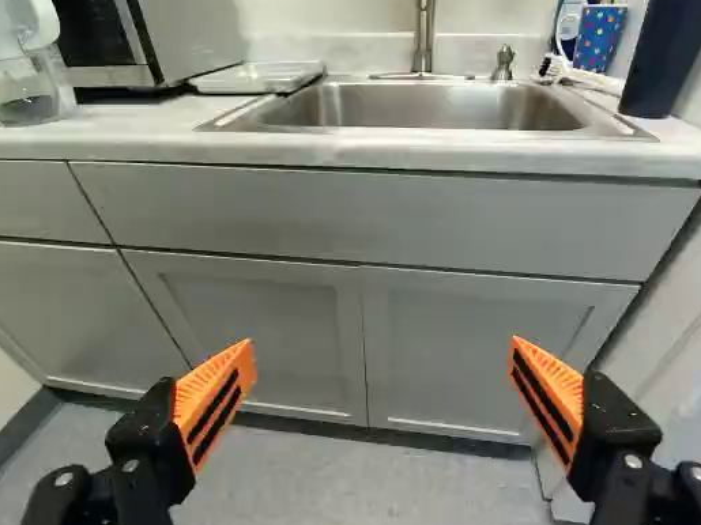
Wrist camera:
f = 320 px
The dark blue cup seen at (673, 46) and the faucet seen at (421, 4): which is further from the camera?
the faucet
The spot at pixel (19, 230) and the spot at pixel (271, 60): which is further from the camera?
the spot at pixel (271, 60)
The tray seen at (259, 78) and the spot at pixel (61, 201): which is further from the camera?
the tray seen at (259, 78)
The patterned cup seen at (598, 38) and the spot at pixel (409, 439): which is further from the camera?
the spot at pixel (409, 439)
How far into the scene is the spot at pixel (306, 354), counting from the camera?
approx. 75.6 cm
